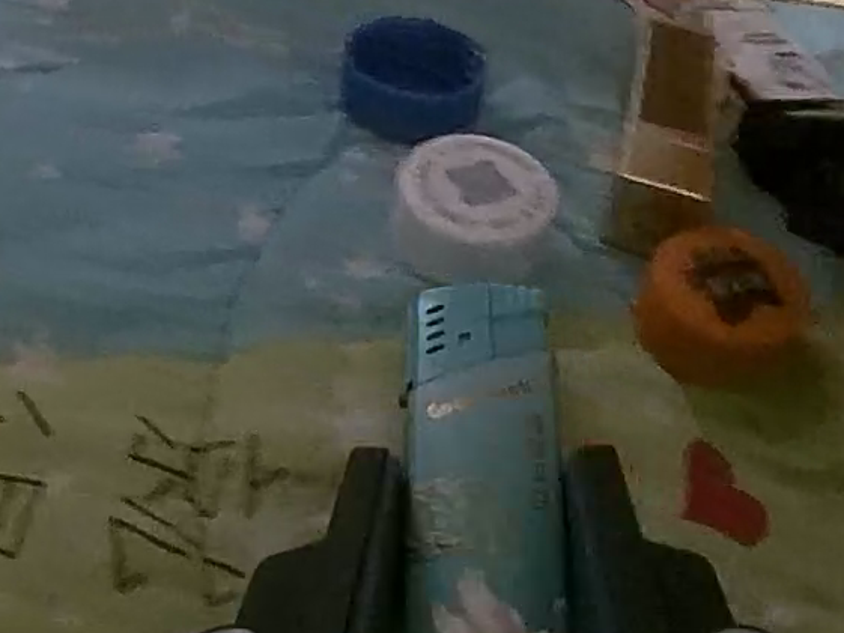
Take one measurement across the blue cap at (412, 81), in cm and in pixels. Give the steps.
Actual span ≈ 3.1 cm
Opposite edges: (340, 81), (486, 81)
Span in the image = 486 − 340 = 146 px
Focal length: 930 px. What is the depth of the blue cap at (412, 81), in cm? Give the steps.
Distance = focal length × actual span ÷ span in the image = 930 × 3.1 ÷ 146 = 19.7 cm
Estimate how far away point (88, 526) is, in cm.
11.6
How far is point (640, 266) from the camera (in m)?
0.171
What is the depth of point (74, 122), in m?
0.171
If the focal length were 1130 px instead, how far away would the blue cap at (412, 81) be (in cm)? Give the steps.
Distance = focal length × actual span ÷ span in the image = 1130 × 3.1 ÷ 146 = 24.0 cm
